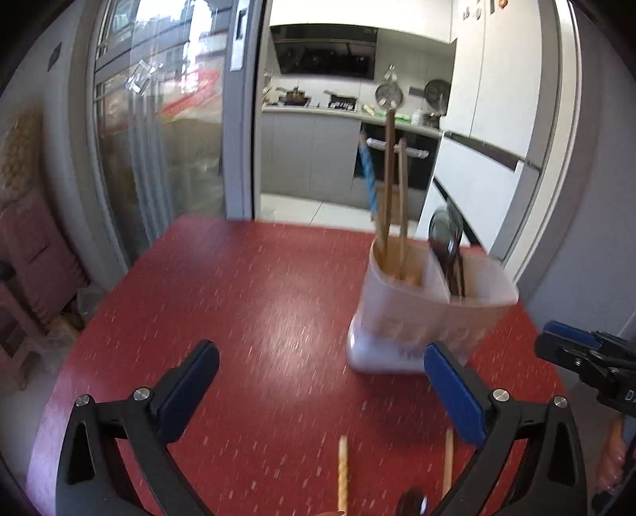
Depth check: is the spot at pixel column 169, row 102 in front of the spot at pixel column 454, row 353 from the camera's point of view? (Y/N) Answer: N
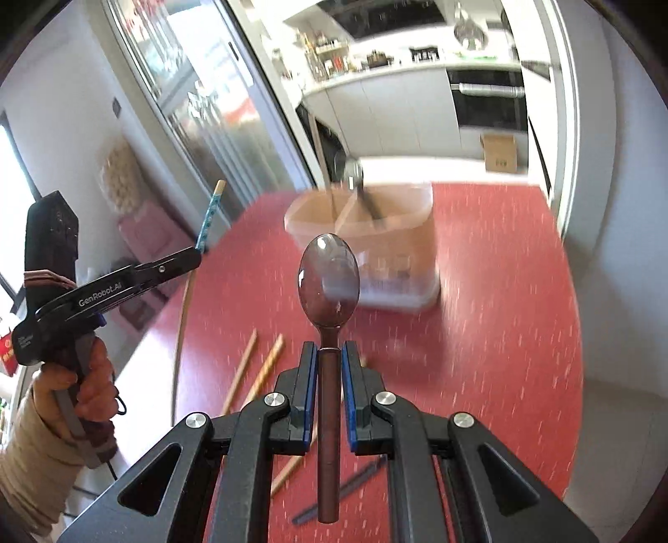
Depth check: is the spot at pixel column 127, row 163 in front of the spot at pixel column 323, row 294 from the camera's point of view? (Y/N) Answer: N
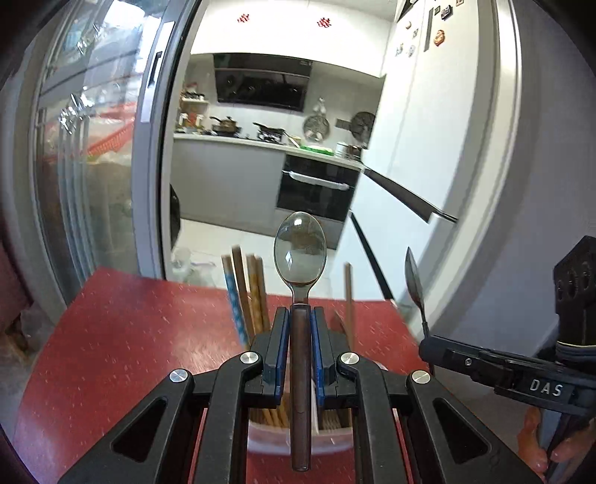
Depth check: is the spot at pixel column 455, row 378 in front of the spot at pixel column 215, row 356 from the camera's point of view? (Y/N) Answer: N
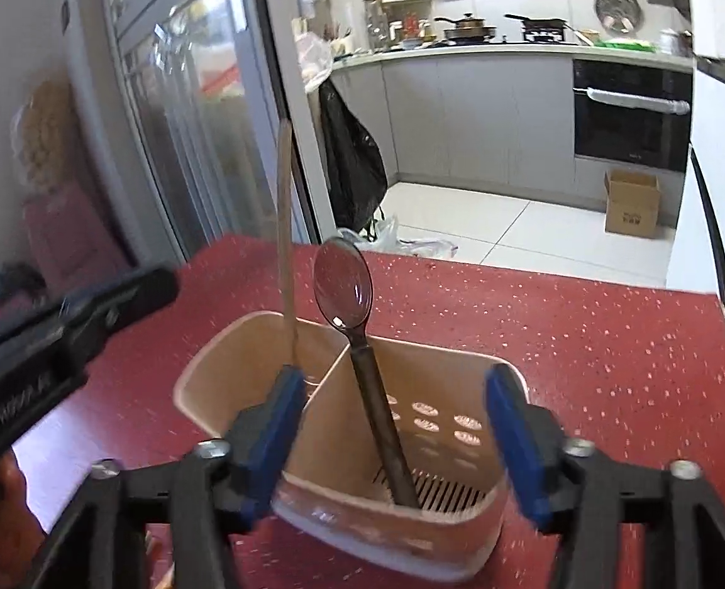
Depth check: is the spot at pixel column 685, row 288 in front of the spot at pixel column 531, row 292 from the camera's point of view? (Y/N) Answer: N
